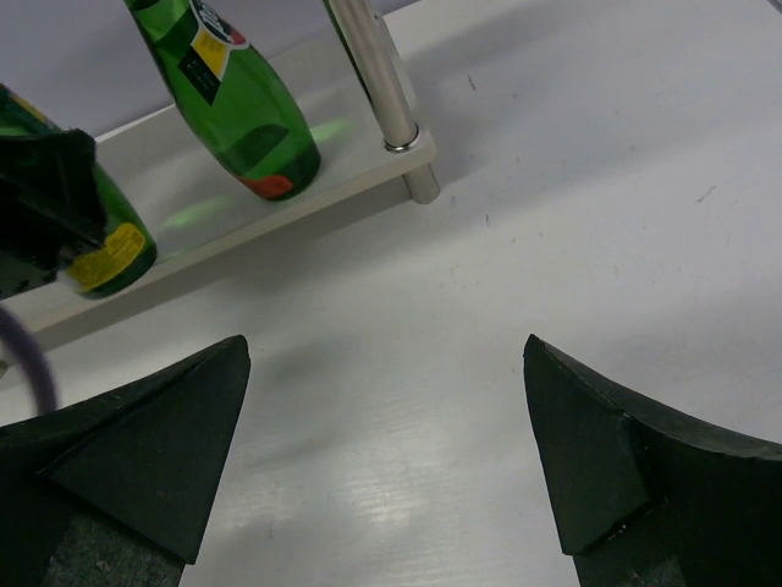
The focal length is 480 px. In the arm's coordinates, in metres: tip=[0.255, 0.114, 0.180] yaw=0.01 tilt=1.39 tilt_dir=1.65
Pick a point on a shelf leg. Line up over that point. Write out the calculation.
Shelf leg: pixel (357, 27)
Where the gripper would land: (490, 450)
Error right in the picture ≈ -0.027 m
Error up in the picture ≈ 0.198 m
Picture right, in the arm's axes = (cos(yaw), sin(yaw)) = (cos(0.01), sin(0.01)) = (1.000, 0.010)
Picture up, in the arm's axes = (-sin(yaw), cos(yaw)) = (-0.010, 1.000)
Move = error right · picture right + error up · picture up = -0.027 · (1.000, 0.010) + 0.198 · (-0.010, 1.000) = (-0.029, 0.198) m
Goal = tip + move = (0.255, 0.114) + (-0.029, 0.198) = (0.226, 0.312) m
Distance to move = √((-0.029)² + 0.198²) = 0.200 m
Lined up before the move (within 0.02 m)? 0.200 ≥ 0.02, so no
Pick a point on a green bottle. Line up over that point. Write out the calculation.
Green bottle: pixel (232, 98)
Where the gripper would land: (490, 450)
Error right in the picture ≈ -0.107 m
Error up in the picture ≈ 0.177 m
Picture right, in the arm's axes = (cos(yaw), sin(yaw)) = (cos(0.01), sin(0.01)) = (1.000, 0.010)
Picture up, in the arm's axes = (-sin(yaw), cos(yaw)) = (-0.010, 1.000)
Move = error right · picture right + error up · picture up = -0.107 · (1.000, 0.010) + 0.177 · (-0.010, 1.000) = (-0.109, 0.176) m
Goal = tip + move = (0.255, 0.114) + (-0.109, 0.176) = (0.146, 0.290) m
Distance to move = √((-0.109)² + 0.176²) = 0.207 m
Lined up before the move (within 0.02 m)? 0.207 ≥ 0.02, so no
